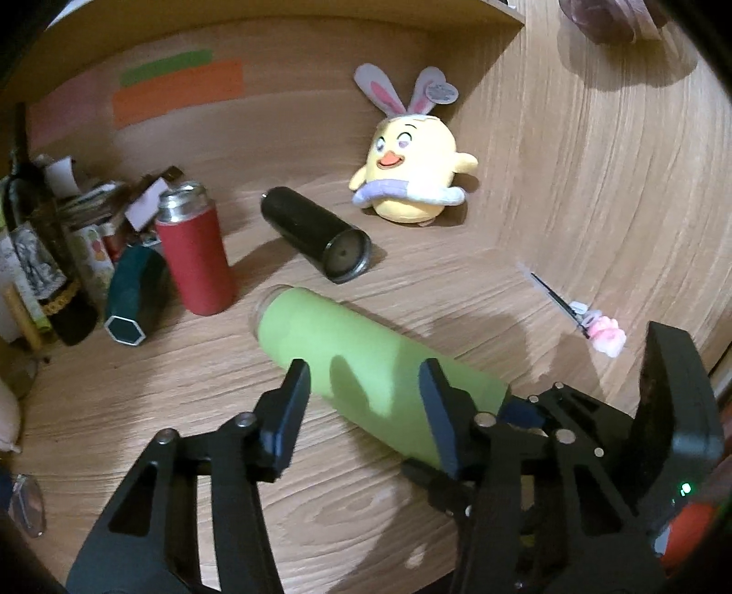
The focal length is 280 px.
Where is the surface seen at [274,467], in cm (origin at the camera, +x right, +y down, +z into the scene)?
(-2.5, 4.7, 6.4)

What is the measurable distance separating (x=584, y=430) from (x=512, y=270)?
26.8 cm

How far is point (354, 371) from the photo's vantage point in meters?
0.152

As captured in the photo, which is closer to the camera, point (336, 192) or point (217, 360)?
point (217, 360)

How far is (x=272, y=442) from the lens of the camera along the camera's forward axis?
0.071 meters

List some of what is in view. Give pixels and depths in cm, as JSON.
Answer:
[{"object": "black cup", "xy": [316, 233], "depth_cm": 28.4}, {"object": "red cup", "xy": [195, 255], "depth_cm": 21.5}, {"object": "yellow plush chick", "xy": [411, 168], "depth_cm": 35.7}, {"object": "pen", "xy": [574, 315], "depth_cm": 27.5}, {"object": "light green cup", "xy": [361, 360], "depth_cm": 15.3}]

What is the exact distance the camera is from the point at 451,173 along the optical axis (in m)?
0.369

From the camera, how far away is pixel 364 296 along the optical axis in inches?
11.69

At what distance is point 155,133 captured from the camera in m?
0.271

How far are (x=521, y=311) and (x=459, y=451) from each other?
26.8 cm

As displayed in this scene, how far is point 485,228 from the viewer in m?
0.414

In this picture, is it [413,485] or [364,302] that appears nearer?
[413,485]

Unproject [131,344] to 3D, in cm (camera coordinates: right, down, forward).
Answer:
(-23.9, 4.9, 20.8)

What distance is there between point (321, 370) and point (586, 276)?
330 mm

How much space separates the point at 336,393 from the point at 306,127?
41.0 cm

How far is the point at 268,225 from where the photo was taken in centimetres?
42.5

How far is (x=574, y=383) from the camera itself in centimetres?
20.5

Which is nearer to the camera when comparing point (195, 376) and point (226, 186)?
point (195, 376)
